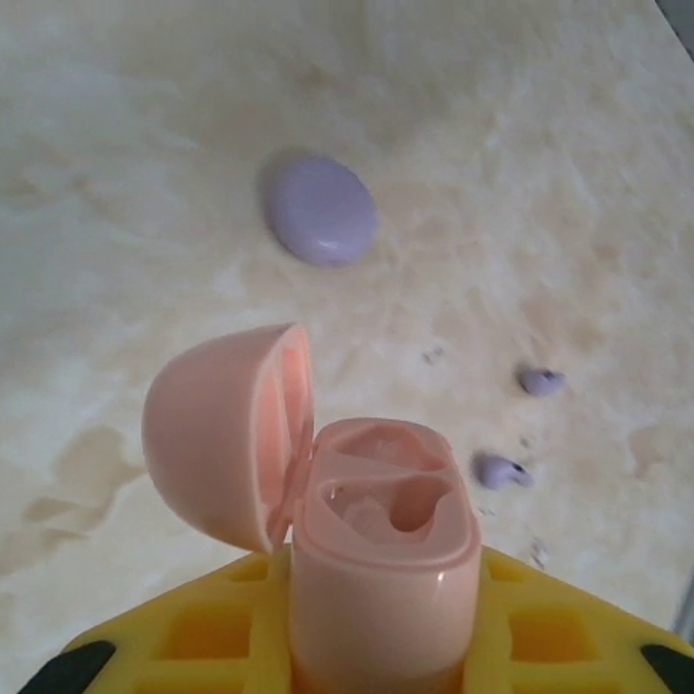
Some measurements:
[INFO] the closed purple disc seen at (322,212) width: 50 millimetres
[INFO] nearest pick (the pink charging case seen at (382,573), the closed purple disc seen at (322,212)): The pink charging case
